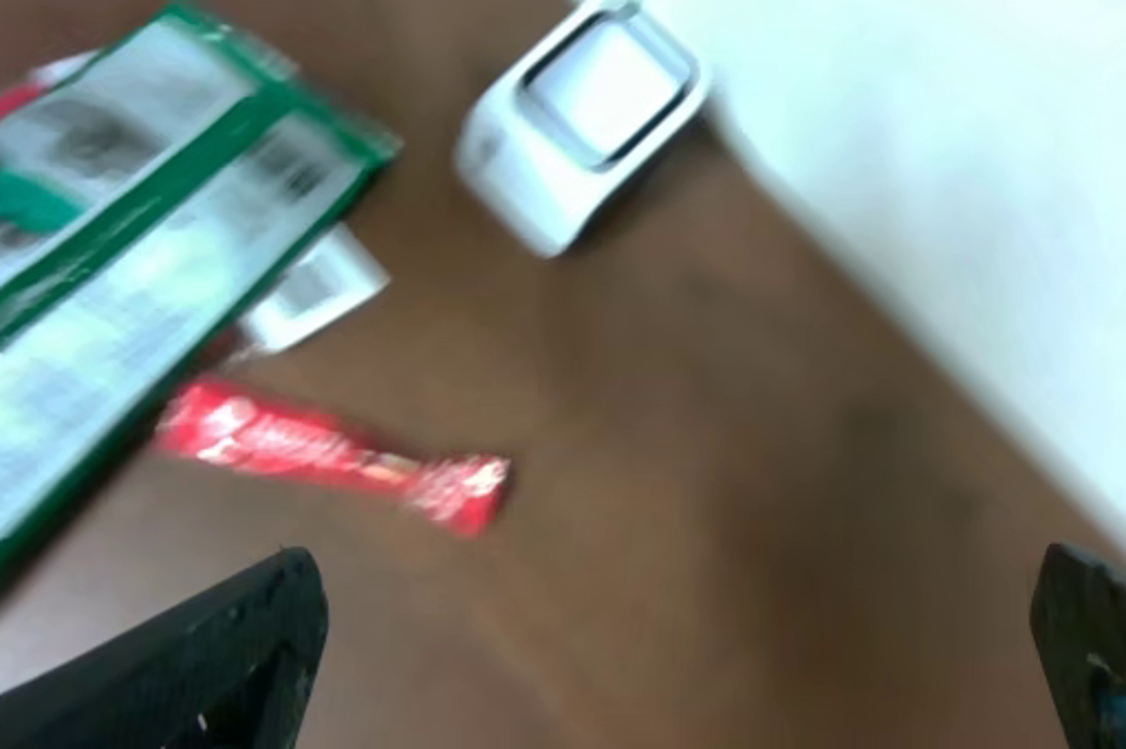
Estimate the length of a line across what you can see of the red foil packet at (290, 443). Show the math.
Physical size ≈ 16.0 cm
Edges: (168, 410), (497, 500)
Size in pixels = sqrt((497 - 168)^2 + (500 - 410)^2) = 341 px
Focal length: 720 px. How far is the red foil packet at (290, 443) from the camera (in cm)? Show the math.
Distance = focal length * physical size / size in pixels = 720 * 16.0 / 341 = 33.8 cm
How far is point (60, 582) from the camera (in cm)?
30.7
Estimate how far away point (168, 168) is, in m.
0.351
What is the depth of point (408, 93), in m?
0.443
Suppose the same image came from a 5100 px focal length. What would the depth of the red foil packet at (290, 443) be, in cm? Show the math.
Distance = focal length * physical size / size in pixels = 5100 * 16.0 / 341 = 239.3 cm
